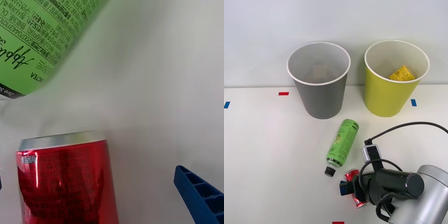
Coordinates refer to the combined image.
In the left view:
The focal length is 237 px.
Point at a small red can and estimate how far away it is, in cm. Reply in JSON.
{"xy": [72, 217], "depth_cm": 10.9}
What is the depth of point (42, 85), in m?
0.173
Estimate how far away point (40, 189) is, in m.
0.111
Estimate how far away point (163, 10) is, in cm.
15.9
